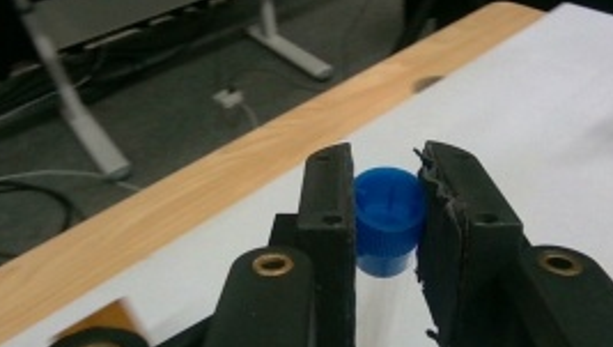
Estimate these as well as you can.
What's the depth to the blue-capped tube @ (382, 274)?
0.099 m

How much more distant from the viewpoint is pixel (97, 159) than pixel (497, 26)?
0.822 m

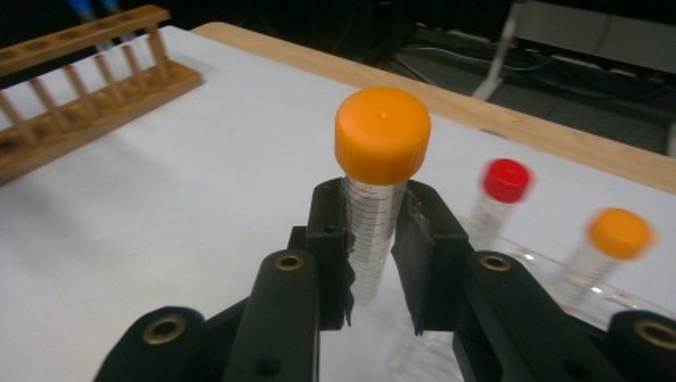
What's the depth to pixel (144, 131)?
0.381 m

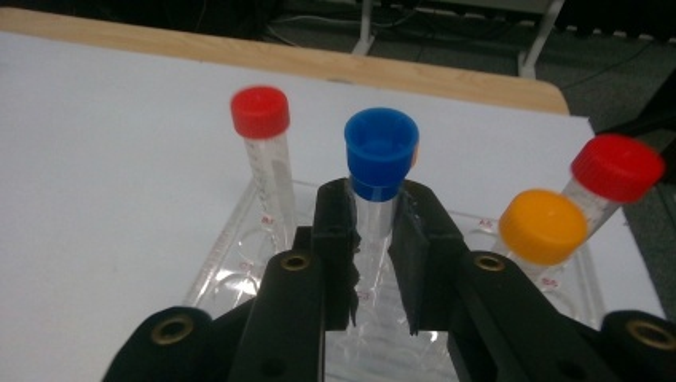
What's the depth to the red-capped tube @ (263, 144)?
0.127 m

